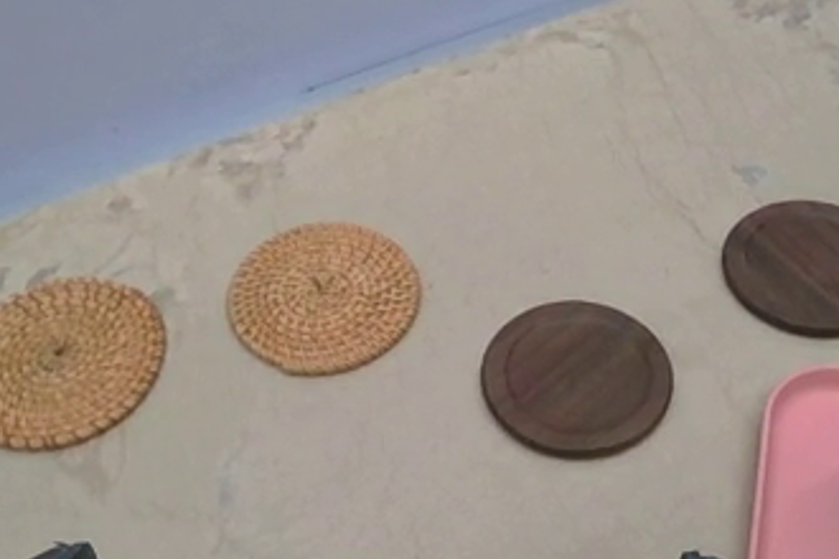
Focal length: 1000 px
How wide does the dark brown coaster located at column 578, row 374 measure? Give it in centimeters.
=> 8.9 cm
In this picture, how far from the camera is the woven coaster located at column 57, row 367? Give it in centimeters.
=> 49.1 cm
